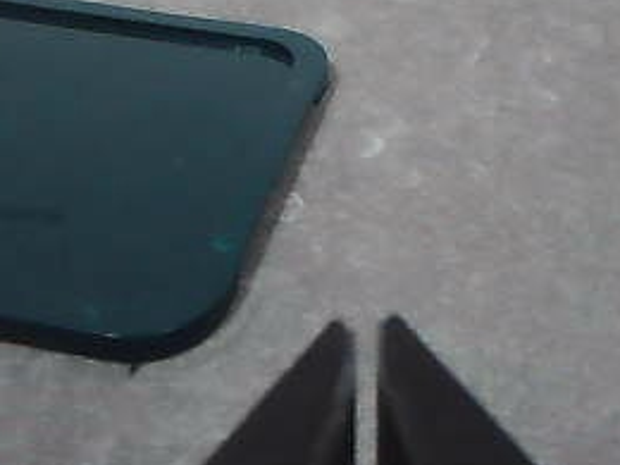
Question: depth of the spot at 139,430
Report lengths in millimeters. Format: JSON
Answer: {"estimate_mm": 266}

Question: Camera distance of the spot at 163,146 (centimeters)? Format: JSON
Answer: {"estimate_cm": 34.6}

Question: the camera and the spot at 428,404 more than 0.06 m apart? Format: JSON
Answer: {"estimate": true}

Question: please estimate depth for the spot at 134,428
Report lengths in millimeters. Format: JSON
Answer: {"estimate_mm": 267}

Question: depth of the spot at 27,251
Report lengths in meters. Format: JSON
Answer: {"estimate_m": 0.305}

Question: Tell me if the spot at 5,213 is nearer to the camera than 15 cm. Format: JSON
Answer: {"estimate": false}

